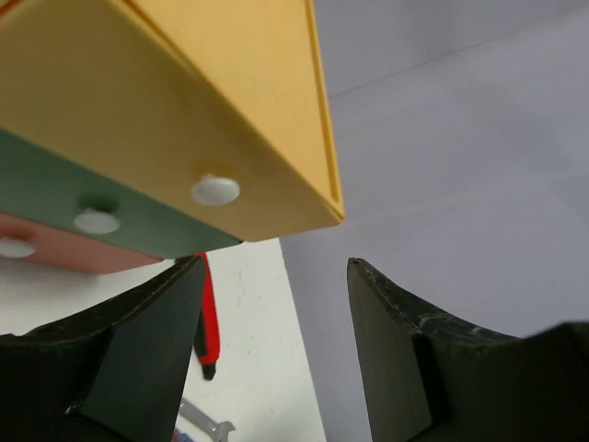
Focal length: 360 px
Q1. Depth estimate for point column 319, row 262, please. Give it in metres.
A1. 0.73 metres

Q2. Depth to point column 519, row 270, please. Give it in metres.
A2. 0.60 metres

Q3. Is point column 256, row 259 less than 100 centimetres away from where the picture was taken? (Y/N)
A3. Y

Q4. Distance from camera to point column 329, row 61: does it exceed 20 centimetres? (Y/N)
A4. Y

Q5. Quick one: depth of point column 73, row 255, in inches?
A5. 10 inches

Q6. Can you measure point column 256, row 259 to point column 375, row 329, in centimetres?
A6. 49 centimetres

